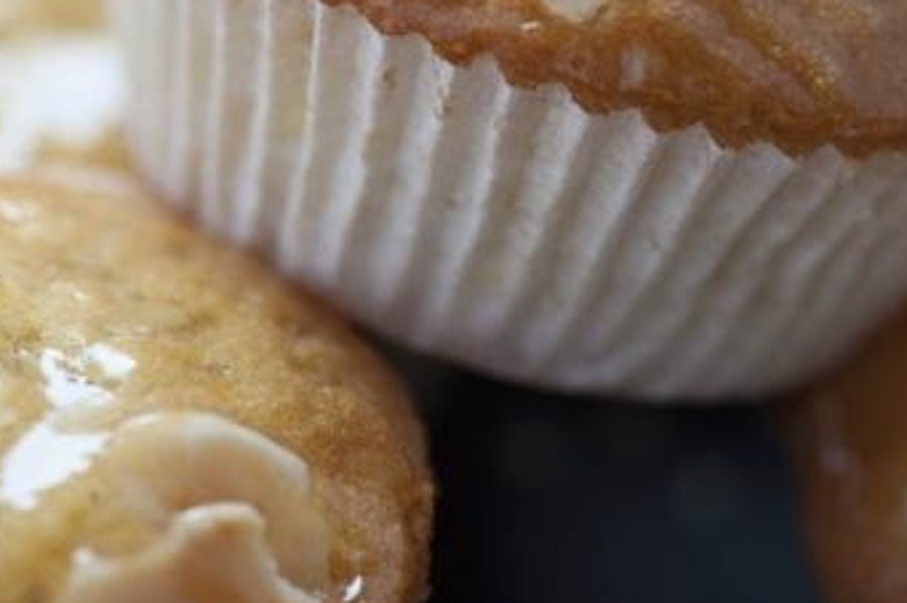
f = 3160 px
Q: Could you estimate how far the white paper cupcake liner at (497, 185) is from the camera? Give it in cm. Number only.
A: 20.0
